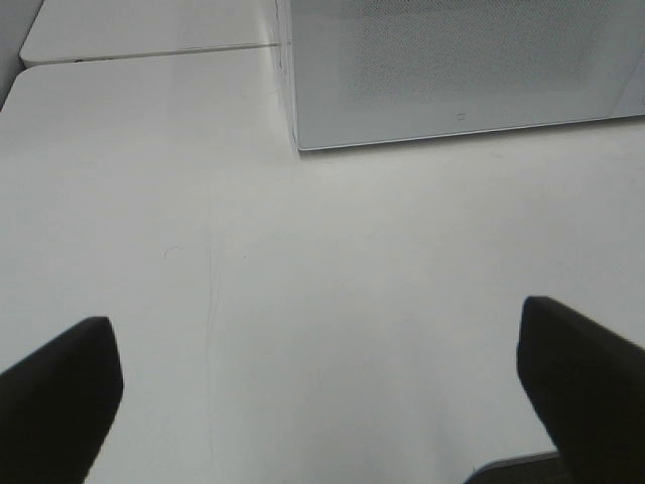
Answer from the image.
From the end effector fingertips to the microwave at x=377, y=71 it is 38 centimetres.
